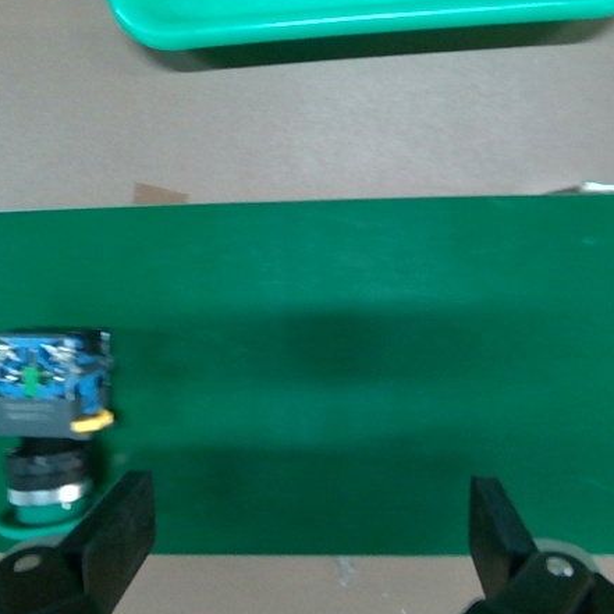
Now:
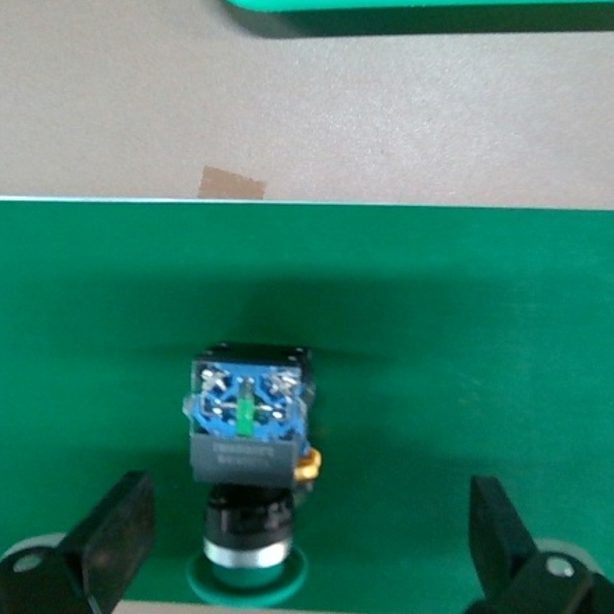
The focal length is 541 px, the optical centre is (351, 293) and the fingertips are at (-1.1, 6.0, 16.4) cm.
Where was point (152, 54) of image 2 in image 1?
[86, 91]
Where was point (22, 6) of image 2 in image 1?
out of view
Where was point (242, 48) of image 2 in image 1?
[163, 81]
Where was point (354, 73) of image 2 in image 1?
[257, 97]
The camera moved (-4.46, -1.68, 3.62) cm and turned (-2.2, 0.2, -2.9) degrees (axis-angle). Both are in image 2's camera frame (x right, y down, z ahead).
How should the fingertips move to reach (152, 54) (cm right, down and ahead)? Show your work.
Same point in image 1: (86, 91)
Lens distortion: small
Corrected for the turn = (86, 91) rotated by (2.2, -0.2, 2.9) degrees = (91, 53)
Parallax in x = 91 - 152 = -61 px
Pixels from centre = 91 - 351 = -260 px
Depth = (focal length * move right - pixels from centre * move ahead) / parallax = (541 * (-4.46) - (-260) * 3.62) / (-61) = (-2412.86 - (-941.2)) / (-61) = -1471.66 / (-61) = 24.1 cm
Right of the camera = (x - centre x) * depth / focal length = (152 - 351) * 24.1 / 541 = -8.9 cm
Down from the camera = (y - centre y) * depth / focal length = (54 - 293) * 24.1 / 541 = -10.6 cm
Offset = (right, down, depth) - fingertips = (-8.9, -10.6, 24.1) - (-1.1, 6.0, 16.4) = (-7.8, -16.6, 7.7) cm
Between the fingers? no
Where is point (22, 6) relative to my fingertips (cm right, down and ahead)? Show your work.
Same point in image 1: out of view, so can't triangulate
Depth by eye ~ 23.6 cm
Right of the camera ~ -14.5 cm
Down from the camera ~ -12.7 cm
Offset = (right, down, depth) - fingertips = (-14.5, -12.7, 23.6) - (-1.1, 6.0, 16.4) = (-13.4, -18.7, 7.2) cm
Between the fingers? no
